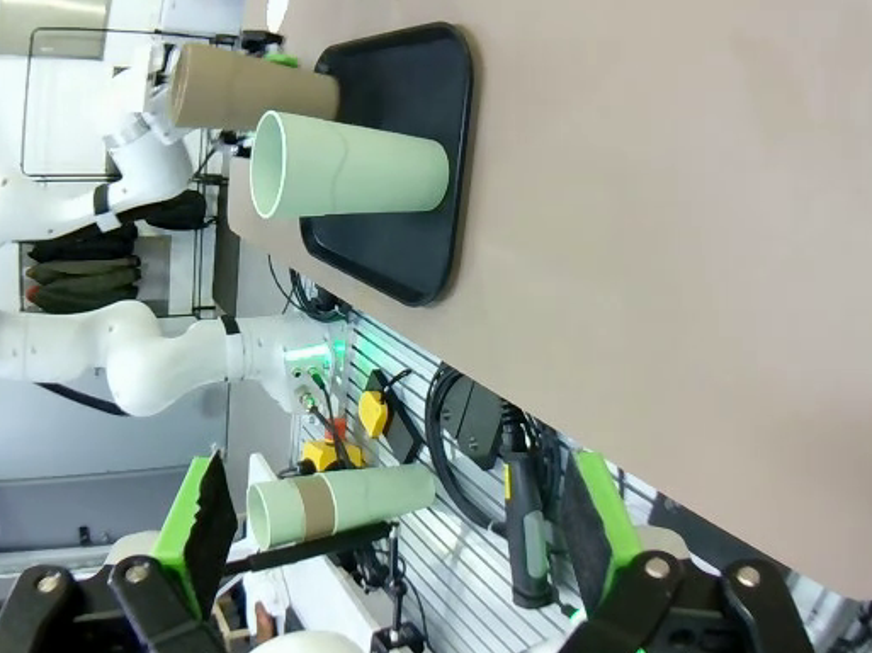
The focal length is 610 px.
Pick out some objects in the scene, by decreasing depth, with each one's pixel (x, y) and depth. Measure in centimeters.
- yellow plastic connector: [322, 454], 99.3 cm
- yellow plastic connector: [373, 408], 91.0 cm
- light green cup: [289, 511], 72.1 cm
- black power tool: [486, 427], 70.5 cm
- black tray: [419, 80], 56.9 cm
- brown cardboard cup: [211, 87], 56.0 cm
- light green cup: [300, 165], 44.9 cm

